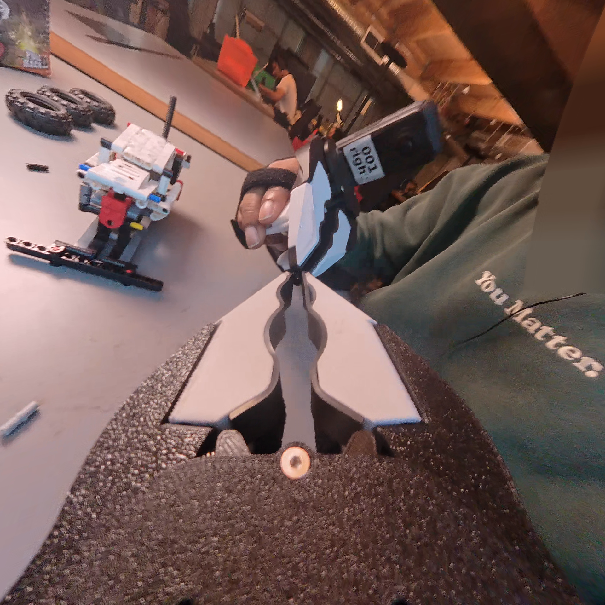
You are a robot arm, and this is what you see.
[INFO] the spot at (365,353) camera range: 8 cm
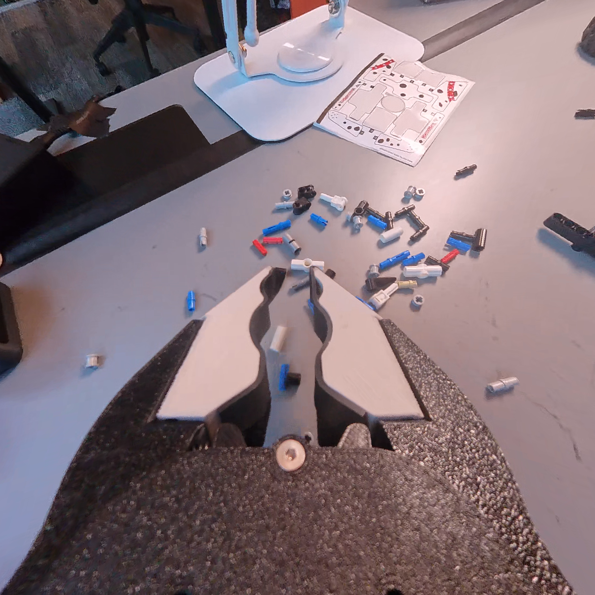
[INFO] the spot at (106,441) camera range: 6 cm
